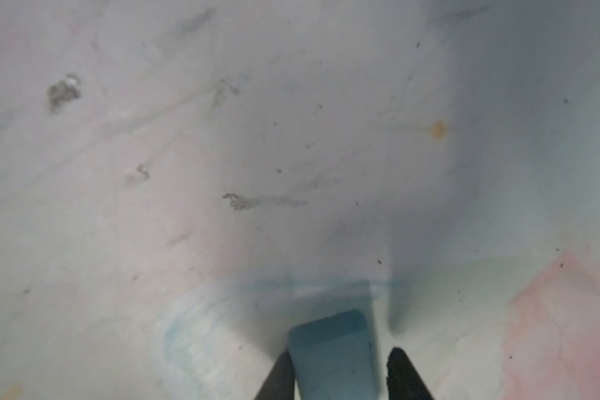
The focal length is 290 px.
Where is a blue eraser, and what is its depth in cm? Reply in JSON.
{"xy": [329, 346], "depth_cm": 8.4}
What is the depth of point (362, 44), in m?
0.075
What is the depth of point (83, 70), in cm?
6.2
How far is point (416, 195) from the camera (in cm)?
9.0
